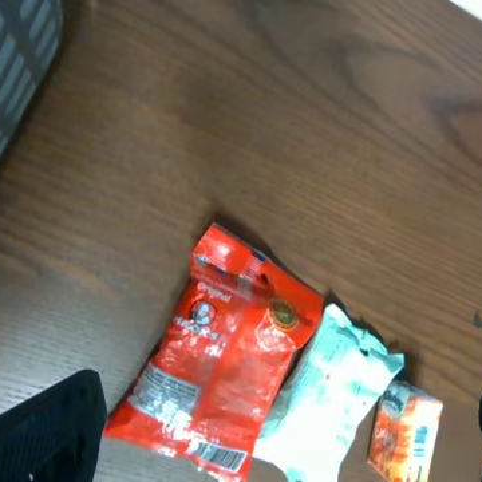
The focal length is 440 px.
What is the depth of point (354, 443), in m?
0.372
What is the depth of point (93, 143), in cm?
31.1
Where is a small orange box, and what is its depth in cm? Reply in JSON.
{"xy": [410, 409], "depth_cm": 33.5}
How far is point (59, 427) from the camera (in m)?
0.078
